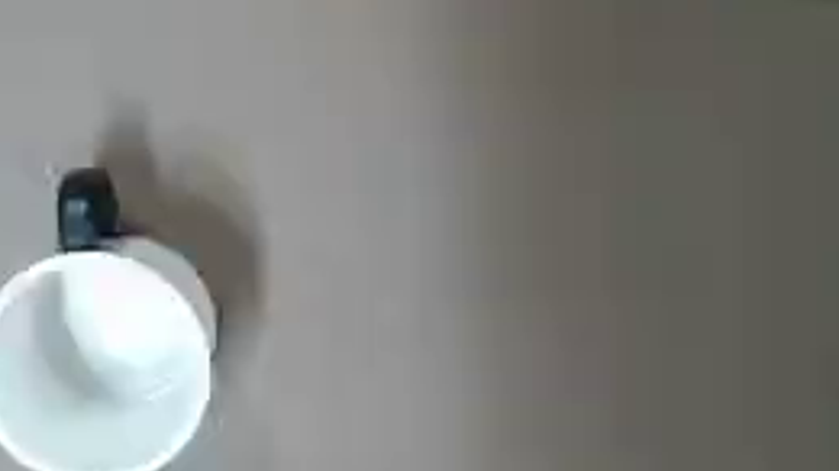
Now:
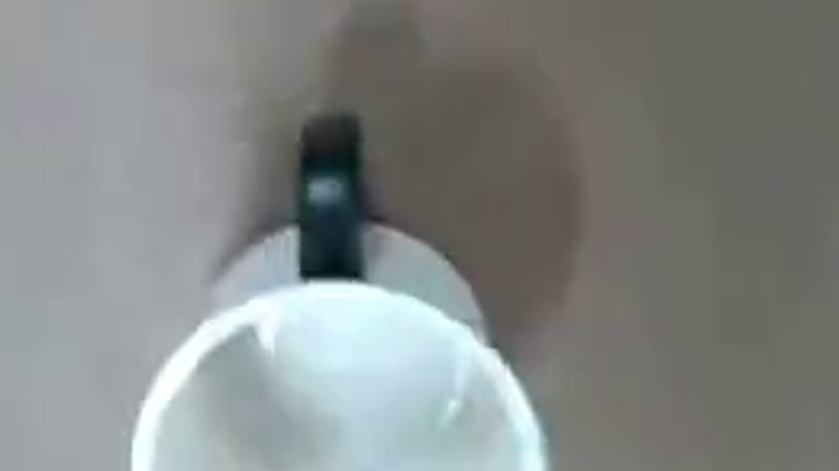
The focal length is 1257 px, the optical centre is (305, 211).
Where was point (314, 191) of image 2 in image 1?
[72, 211]
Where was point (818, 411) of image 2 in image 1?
[431, 336]
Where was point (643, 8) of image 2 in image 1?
[284, 93]
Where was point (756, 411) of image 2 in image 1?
[392, 339]
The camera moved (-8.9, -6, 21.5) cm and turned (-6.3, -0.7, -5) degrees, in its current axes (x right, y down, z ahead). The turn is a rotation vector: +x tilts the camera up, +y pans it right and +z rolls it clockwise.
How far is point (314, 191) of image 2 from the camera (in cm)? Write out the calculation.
In image 1: (72, 211)
Lens distortion: small
With the camera's turn undone = (72, 211) rotated by (6.3, 0.7, 5) degrees = (93, 53)
Disparity in x = 93 - 314 = -221 px
Pixels from centre = 93 - 305 = -212 px
Depth = (focal length * move right - pixels from centre * move ahead) / disparity = (1257 * (-8.9) - (-212) * 21.5) / (-221) = (-11187.3 - (-4558)) / (-221) = -6629.3 / (-221) = 30.0 cm
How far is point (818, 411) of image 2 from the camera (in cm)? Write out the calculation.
In image 1: (431, 336)
Lens distortion: small
With the camera's turn undone = (431, 336) rotated by (6.3, 0.7, 5) degrees = (440, 209)
Disparity in x = 440 - 818 = -378 px
Pixels from centre = 440 - 305 = 135 px
Depth = (focal length * move right - pixels from centre * move ahead) / disparity = (1257 * (-8.9) - 135 * 21.5) / (-378) = (-11187.3 - 2902.5) / (-378) = -14089.8 / (-378) = 37.3 cm
